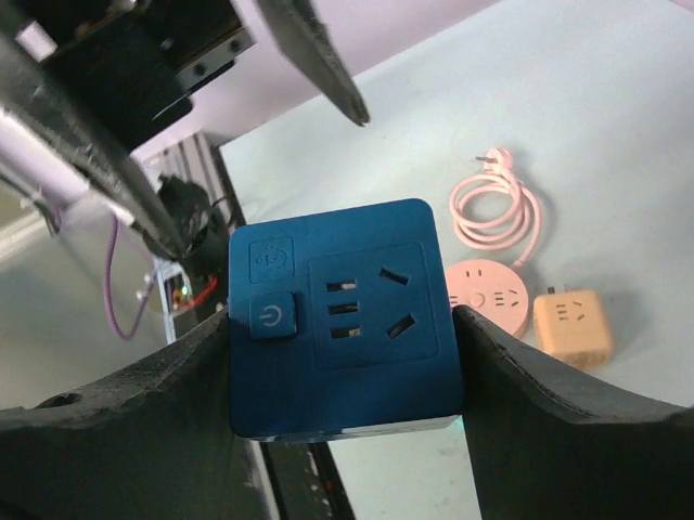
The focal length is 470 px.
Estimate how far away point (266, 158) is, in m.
0.745
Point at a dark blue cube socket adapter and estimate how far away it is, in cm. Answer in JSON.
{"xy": [345, 371], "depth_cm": 11.4}
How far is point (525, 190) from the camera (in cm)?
55.0
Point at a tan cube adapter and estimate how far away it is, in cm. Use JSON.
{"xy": [568, 313], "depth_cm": 41.4}
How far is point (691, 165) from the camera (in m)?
0.522
